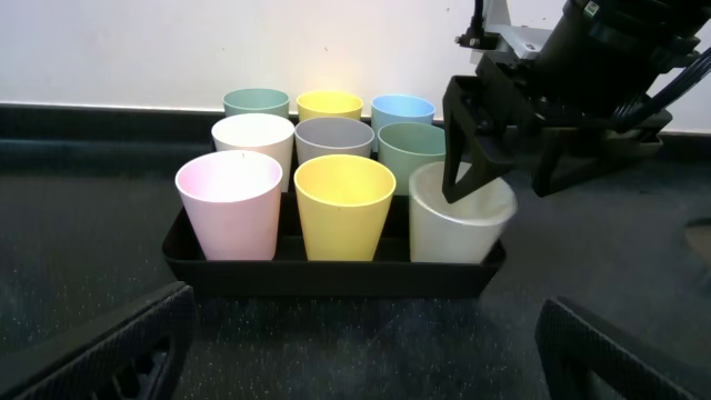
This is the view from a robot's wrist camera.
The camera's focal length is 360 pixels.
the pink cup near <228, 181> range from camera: 29 centimeters
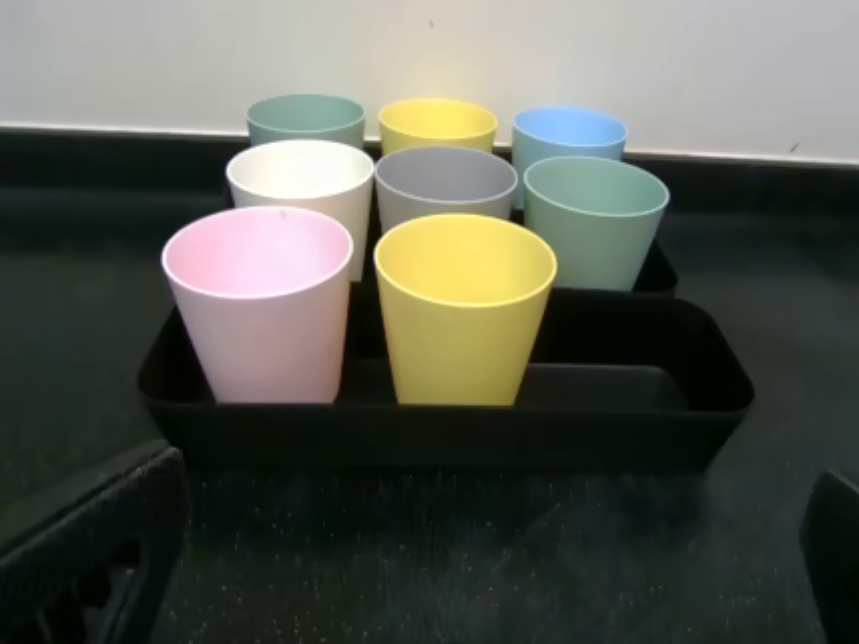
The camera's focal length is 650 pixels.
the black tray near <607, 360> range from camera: 35 centimeters
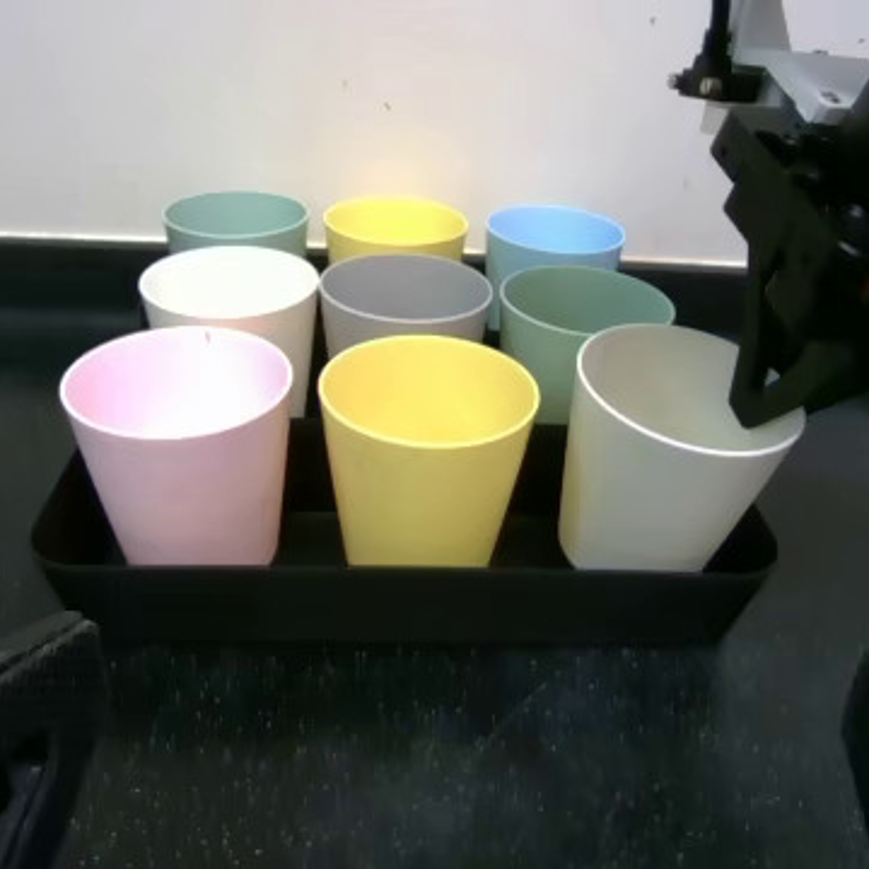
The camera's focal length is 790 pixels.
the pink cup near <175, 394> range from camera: 29 centimeters
